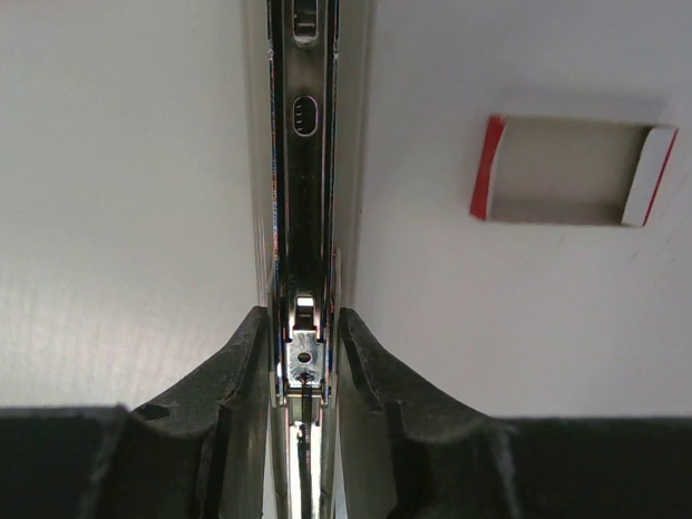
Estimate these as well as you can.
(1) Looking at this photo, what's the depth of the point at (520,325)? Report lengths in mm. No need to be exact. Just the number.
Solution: 212
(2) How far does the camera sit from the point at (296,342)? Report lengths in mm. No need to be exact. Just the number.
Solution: 139
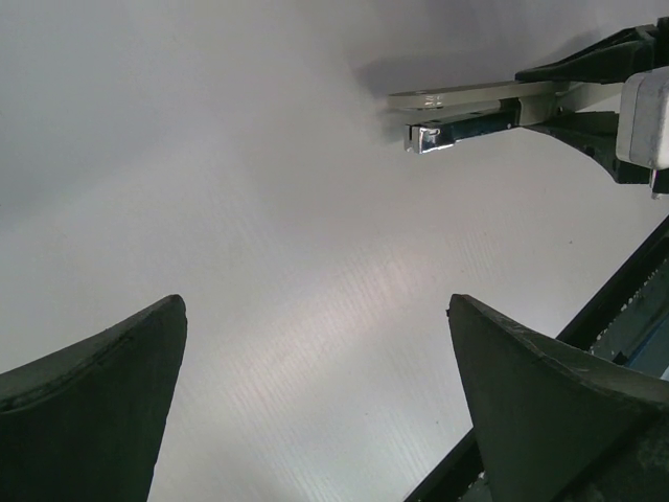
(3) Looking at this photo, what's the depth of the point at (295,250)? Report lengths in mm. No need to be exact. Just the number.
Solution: 274
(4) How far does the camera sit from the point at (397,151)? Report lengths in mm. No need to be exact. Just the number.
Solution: 310
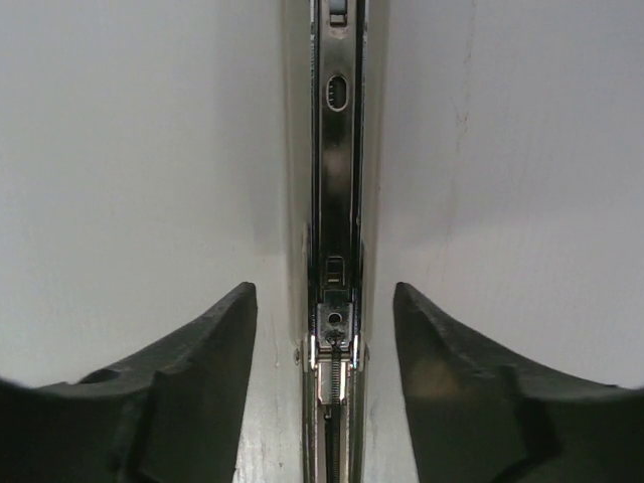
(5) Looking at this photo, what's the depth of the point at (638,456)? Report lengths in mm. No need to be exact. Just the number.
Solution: 36
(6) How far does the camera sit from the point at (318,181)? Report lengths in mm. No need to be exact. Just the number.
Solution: 126
